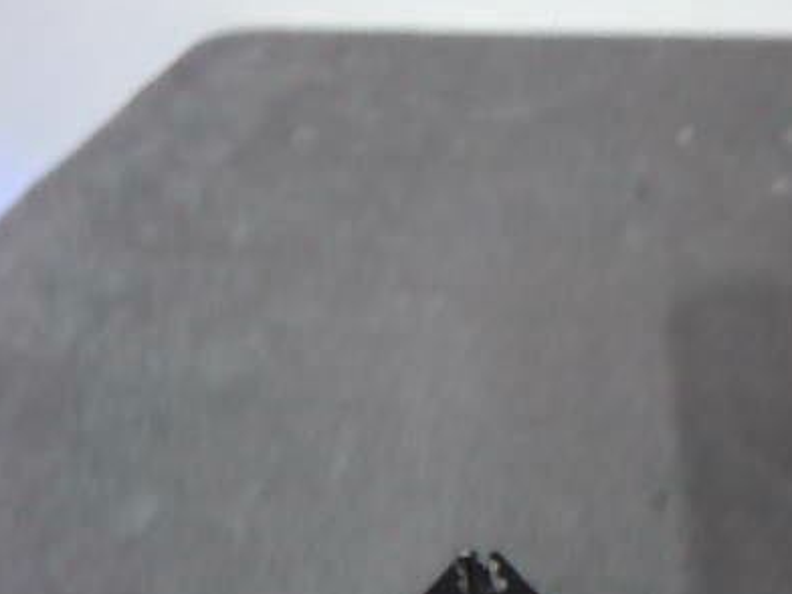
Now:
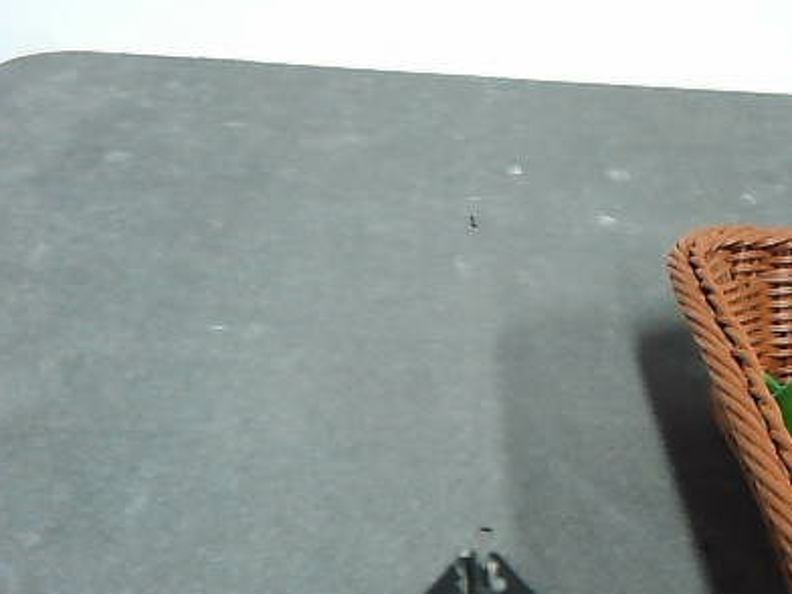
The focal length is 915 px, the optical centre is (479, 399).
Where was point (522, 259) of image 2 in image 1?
[693, 229]
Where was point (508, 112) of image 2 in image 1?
[676, 73]
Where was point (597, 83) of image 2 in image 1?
[770, 38]
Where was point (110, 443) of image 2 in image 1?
[313, 409]
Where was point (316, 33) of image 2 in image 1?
[484, 1]
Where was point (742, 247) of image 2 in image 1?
out of view
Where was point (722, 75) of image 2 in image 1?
out of view
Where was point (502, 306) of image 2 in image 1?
[673, 277]
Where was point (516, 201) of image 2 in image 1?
[686, 168]
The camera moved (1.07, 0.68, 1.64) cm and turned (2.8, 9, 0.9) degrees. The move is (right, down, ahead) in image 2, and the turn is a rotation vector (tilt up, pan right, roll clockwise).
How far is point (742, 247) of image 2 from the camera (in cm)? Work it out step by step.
In image 1: out of view, so can't triangulate
Estimated depth ≈ 36.0 cm
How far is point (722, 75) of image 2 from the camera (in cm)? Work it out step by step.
In image 1: out of view, so can't triangulate
Estimated depth ≈ 75.2 cm
